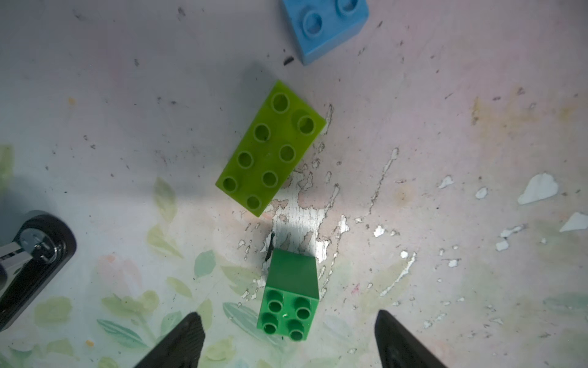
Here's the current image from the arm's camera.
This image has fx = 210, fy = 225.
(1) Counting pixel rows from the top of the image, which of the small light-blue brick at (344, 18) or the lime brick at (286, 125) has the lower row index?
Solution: The small light-blue brick.
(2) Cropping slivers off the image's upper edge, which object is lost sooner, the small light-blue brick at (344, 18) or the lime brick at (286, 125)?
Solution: The small light-blue brick.
